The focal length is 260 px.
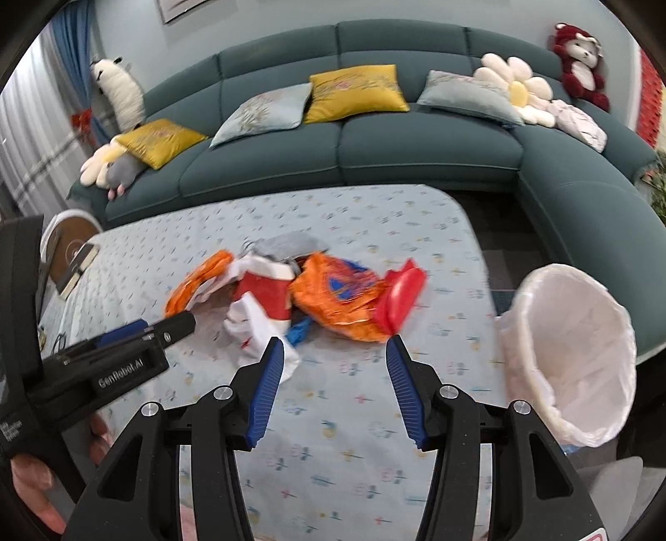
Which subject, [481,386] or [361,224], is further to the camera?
[361,224]

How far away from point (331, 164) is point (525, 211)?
0.751 metres

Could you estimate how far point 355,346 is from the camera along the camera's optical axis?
11.35 inches

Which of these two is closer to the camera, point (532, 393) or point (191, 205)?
point (532, 393)

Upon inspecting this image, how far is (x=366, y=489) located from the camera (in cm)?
18.7

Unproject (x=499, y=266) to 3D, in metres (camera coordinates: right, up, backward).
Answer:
(0.626, 0.052, -0.836)

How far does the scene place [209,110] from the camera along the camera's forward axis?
114.8cm

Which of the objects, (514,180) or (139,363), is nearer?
(139,363)

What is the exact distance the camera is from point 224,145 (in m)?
0.937

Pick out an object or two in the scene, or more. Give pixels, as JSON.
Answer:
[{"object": "lined bin", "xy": [570, 353]}]

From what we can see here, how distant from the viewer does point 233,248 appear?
43.6 cm

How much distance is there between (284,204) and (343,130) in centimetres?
55.8

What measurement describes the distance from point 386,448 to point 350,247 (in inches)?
11.00

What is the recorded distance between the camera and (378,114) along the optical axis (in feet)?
2.780

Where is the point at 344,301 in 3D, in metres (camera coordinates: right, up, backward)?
(0.011, -0.024, -0.298)

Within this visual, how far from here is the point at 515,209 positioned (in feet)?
3.277

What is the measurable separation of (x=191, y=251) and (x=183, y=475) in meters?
0.395

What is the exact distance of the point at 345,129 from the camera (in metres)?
0.854
